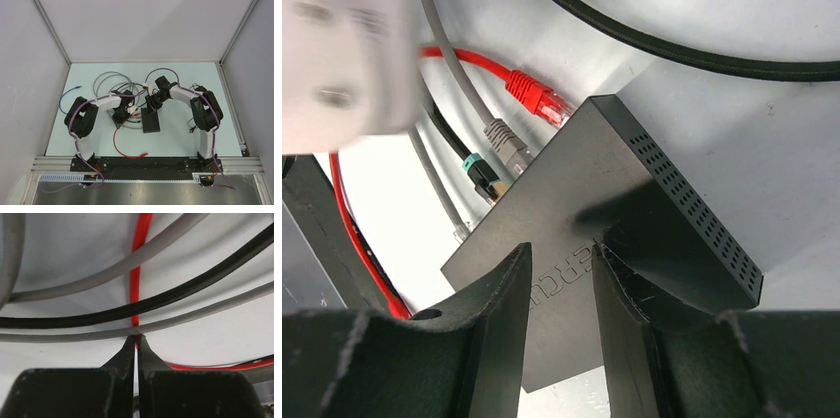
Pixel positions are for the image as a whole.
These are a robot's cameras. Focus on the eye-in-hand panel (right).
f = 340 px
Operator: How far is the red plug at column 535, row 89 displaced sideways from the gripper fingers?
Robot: left: 1.3 cm
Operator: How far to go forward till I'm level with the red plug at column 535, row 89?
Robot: 6.7 cm
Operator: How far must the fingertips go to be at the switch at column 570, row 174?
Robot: 3.3 cm
